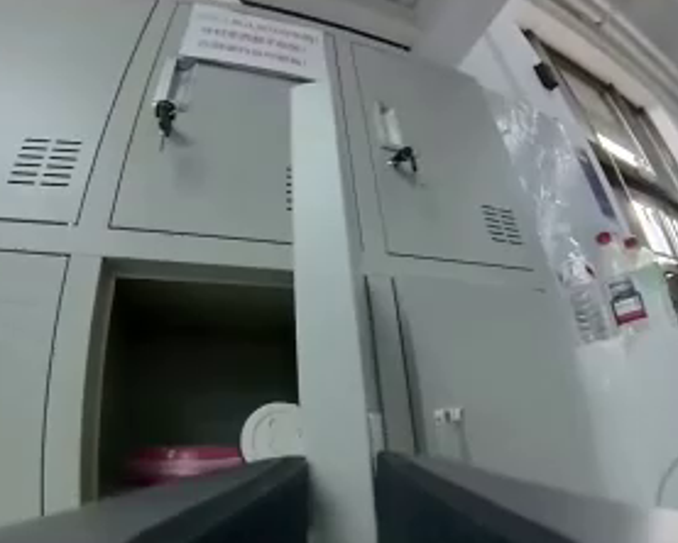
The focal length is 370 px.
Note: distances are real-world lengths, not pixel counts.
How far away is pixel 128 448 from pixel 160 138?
37.2 cm

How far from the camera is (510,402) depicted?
0.393 meters

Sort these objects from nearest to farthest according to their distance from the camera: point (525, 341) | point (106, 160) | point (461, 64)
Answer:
point (106, 160)
point (525, 341)
point (461, 64)

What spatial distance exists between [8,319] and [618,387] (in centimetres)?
70.5

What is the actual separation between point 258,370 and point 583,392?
483mm

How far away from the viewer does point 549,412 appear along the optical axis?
16.12 inches

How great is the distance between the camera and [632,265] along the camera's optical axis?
0.667 metres

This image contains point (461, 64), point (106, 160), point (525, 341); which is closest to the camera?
point (106, 160)

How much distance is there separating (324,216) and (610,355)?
1.728ft

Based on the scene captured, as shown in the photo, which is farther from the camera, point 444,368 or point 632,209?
point 632,209

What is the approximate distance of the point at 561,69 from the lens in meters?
3.549

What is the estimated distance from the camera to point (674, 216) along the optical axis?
2.971 metres

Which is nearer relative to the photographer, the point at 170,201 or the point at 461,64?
the point at 170,201

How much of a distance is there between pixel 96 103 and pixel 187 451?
39.5 cm

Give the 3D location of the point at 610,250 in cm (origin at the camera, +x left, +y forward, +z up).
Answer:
(-56.2, 66.6, 4.6)

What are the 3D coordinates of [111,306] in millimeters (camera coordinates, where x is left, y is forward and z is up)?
(210, 309, -32)

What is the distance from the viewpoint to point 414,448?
1.080ft

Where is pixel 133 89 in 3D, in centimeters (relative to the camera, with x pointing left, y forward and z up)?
(24.2, 38.0, 21.7)

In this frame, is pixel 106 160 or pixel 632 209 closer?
pixel 106 160

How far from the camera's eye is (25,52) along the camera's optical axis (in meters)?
0.344

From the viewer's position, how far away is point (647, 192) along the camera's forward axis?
2.828 meters

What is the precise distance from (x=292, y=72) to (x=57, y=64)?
308 millimetres

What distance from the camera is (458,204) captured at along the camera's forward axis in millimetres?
500
